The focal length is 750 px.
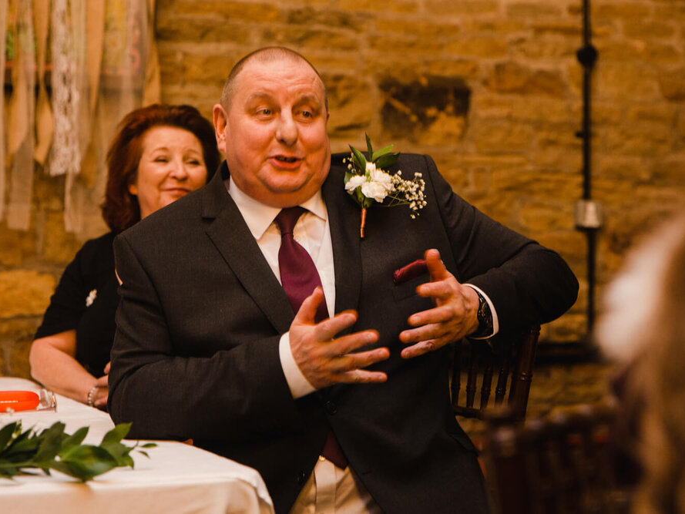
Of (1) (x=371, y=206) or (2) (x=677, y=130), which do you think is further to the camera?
(2) (x=677, y=130)

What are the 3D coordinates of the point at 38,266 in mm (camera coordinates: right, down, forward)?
(-1342, 41, 3332)

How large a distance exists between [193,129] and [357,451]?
5.26 feet

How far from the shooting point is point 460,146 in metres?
3.84

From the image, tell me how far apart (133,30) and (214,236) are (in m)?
1.82

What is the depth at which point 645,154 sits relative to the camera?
13.4 ft

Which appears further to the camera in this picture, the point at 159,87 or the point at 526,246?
the point at 159,87

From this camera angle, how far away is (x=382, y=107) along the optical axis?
3.73 meters

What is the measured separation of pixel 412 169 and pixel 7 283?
2.04m

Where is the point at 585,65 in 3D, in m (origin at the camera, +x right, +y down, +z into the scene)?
(1.28, -1.01, 3.97)

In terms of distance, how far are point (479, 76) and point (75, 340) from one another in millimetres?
2354

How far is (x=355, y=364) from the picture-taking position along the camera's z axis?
1644mm

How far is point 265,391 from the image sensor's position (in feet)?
5.43

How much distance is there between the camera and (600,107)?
13.1ft

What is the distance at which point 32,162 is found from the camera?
3254 millimetres

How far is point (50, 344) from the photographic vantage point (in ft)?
8.97

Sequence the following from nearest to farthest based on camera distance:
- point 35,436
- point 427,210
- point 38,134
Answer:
point 35,436 → point 427,210 → point 38,134

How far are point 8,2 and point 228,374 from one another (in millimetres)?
2338

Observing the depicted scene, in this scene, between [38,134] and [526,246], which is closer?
[526,246]

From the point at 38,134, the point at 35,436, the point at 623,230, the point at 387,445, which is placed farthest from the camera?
the point at 623,230

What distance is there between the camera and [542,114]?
394 centimetres

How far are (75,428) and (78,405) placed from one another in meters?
0.32

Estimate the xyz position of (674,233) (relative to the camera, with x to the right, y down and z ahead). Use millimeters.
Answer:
(295, -21, 667)
